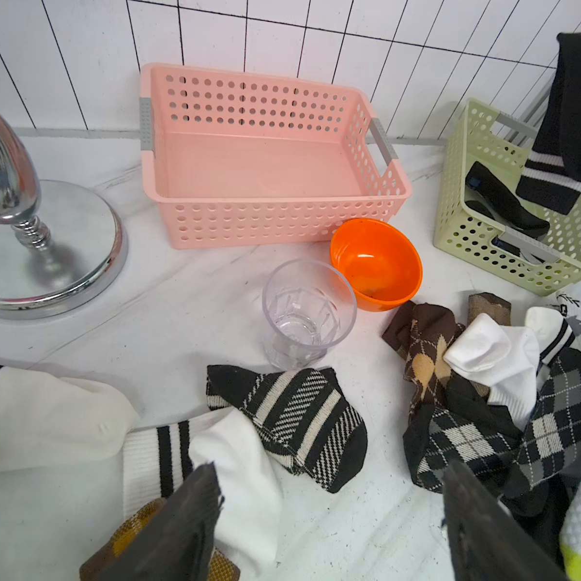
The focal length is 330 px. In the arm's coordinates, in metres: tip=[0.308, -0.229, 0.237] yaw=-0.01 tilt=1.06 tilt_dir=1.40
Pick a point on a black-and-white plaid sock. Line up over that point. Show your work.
Black-and-white plaid sock: at (290, 408)
Spot straight below the gripper: (250, 498)
Error right in the image ≈ 0.029 m
Error up in the image ≈ 0.065 m
Image right, in the arm's axes = (cos(yaw), sin(yaw)) = (cos(-0.01), sin(-0.01)) = (1.000, -0.010)
Image up, in the arm's axes = (-sin(yaw), cos(yaw)) = (0.010, 1.000)
Move = error right × image right + error up × image up = 0.029 × (1.000, -0.010) + 0.065 × (0.010, 1.000) = (0.030, 0.065) m
New position = tip + move = (0.308, -0.229) + (0.030, 0.065) = (0.338, -0.164) m
Distance to move = √(0.030² + 0.065²) = 0.072 m
Lined up to begin with (within 0.02 m)? 0.072 ≥ 0.02, so no
